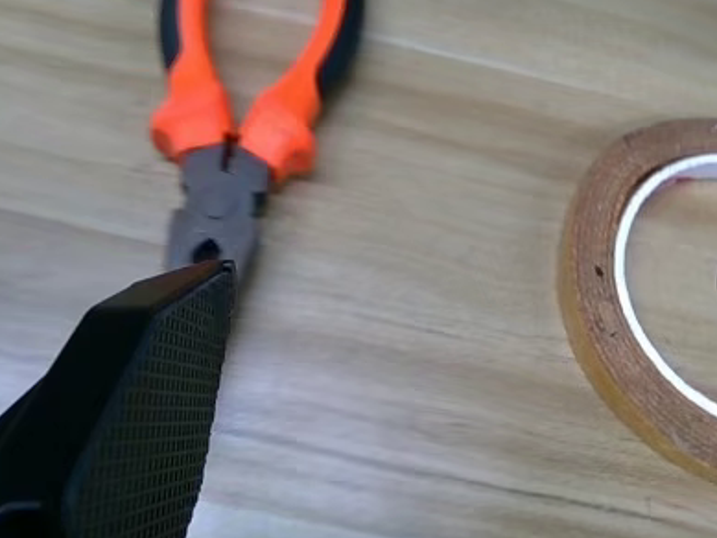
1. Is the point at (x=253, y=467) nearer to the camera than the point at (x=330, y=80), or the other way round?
The point at (x=253, y=467)
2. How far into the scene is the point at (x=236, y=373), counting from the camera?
~18.4 centimetres
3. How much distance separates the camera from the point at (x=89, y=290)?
~18.8 centimetres
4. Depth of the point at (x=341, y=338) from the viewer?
~19.0 centimetres
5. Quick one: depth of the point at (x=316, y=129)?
~21.1 centimetres
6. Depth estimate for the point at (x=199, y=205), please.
~18.7 centimetres
